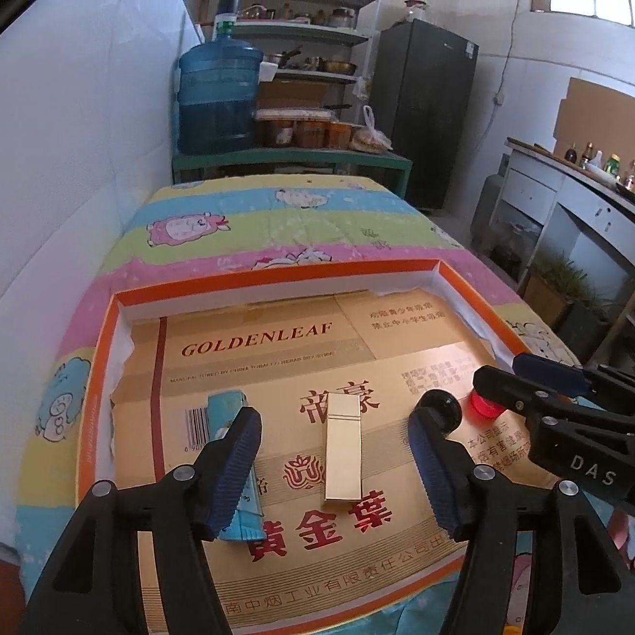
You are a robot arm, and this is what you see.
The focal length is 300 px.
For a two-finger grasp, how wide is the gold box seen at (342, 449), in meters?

The gold box seen at (342, 449): about 0.018 m.

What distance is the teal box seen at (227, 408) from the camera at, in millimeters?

I'd say 154 mm.

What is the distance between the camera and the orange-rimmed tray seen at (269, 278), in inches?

The depth is 9.3 in.

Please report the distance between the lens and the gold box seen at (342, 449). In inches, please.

Approximately 5.6 in.

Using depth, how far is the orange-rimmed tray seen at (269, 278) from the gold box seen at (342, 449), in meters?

0.150 m or so.

